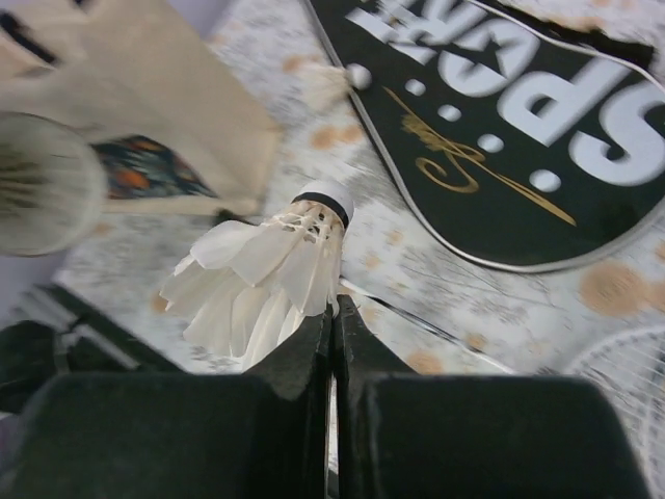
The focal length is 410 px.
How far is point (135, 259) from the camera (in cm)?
59.8
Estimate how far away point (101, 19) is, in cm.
37.0
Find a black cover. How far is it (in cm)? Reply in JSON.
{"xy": [515, 103], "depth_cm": 41.9}
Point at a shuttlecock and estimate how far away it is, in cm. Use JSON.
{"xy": [326, 83], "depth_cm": 51.0}
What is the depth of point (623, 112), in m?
0.36
